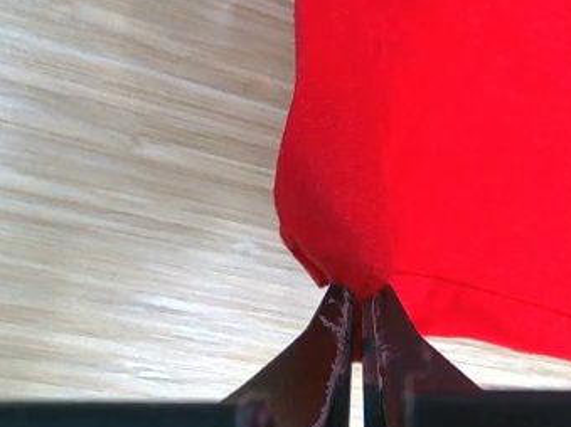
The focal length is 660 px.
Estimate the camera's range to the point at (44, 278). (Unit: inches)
7.5 in
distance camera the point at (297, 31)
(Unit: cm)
17.6 cm
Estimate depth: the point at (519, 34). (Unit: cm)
18.6 cm
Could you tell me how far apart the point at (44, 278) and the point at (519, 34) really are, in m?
0.151 m
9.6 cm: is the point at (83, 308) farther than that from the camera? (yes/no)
yes
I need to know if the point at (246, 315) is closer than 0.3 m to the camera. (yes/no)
yes
